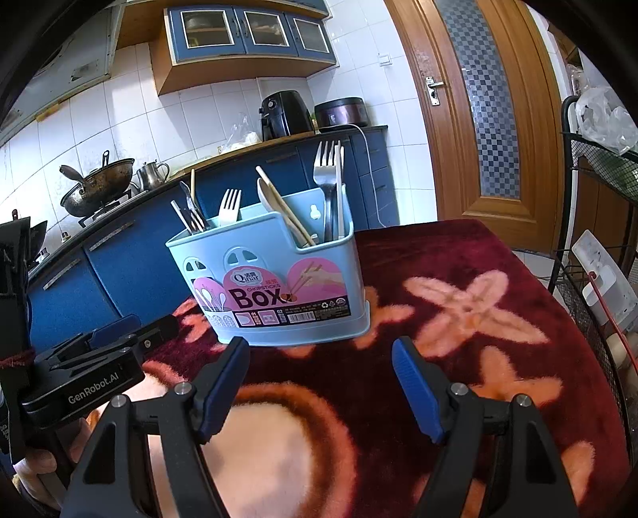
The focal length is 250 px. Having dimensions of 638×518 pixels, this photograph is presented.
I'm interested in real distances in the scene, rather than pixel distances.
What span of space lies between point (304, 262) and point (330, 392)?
11.0 centimetres

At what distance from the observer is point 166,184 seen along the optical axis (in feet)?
1.820

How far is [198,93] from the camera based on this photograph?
0.921 meters

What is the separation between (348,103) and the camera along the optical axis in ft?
3.744

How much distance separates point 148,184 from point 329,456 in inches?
44.84

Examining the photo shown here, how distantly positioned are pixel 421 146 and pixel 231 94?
3.860 feet

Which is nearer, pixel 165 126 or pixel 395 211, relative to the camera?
pixel 165 126

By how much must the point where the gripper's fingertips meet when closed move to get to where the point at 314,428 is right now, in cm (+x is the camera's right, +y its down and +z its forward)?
(-0.5, 7.6, 2.7)

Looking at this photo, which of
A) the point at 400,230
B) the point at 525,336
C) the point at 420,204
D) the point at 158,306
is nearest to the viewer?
the point at 525,336

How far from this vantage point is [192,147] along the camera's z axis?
100.8cm

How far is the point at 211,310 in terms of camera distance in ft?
0.839

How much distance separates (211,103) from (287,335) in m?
1.379

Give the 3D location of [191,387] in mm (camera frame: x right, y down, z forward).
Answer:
(-46, 40, 72)

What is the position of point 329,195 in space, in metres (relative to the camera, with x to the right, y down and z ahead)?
(0.009, -0.077, 0.224)

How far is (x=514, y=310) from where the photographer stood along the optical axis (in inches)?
7.70

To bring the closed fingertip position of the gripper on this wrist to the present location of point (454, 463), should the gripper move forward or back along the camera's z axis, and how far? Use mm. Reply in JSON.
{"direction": "back", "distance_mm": 86}

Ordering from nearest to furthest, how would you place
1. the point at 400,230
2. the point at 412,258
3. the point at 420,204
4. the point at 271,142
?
1. the point at 412,258
2. the point at 400,230
3. the point at 271,142
4. the point at 420,204

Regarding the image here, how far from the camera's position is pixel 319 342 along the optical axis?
0.246 m

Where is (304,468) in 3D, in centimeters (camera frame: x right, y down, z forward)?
(-1.0, 13.1, 12.9)

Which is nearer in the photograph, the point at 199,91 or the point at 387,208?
the point at 199,91

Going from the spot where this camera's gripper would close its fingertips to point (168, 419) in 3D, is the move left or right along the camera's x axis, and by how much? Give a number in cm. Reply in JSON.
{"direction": "left", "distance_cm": 4.9}

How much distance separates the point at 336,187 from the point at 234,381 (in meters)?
0.187

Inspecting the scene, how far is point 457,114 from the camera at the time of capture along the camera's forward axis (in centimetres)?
94.8

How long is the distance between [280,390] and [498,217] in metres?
1.480

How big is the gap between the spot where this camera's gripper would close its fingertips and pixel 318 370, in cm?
9.2

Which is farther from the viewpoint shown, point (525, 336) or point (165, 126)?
point (165, 126)

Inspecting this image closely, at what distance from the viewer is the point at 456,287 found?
0.257m
